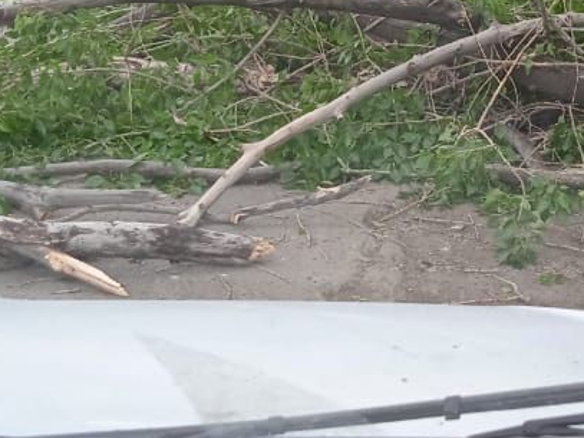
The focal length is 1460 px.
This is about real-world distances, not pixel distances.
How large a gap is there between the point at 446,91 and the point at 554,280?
6.41 feet

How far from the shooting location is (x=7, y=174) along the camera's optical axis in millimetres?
7142

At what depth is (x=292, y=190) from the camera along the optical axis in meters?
7.23

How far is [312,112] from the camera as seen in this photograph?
7190 mm

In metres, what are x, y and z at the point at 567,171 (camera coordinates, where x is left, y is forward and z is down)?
(-1.34, 7.02, -0.23)

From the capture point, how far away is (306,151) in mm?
7420

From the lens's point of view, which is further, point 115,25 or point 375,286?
point 115,25

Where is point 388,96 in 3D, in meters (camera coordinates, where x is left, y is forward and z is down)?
(-0.51, 7.70, -0.64)

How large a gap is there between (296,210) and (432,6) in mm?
1737

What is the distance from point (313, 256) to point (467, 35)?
2.13 metres

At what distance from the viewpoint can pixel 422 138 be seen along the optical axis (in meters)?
7.45

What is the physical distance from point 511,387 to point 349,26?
18.7ft

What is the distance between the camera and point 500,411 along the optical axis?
8.31 ft

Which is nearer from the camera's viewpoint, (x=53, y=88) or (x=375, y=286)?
(x=375, y=286)

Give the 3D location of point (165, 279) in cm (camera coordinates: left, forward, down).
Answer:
(50, 602, 24)

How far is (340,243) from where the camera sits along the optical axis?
6474mm

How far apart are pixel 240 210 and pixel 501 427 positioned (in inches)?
172

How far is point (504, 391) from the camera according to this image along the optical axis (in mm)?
2815

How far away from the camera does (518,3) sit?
817 centimetres

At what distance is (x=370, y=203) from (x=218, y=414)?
173 inches
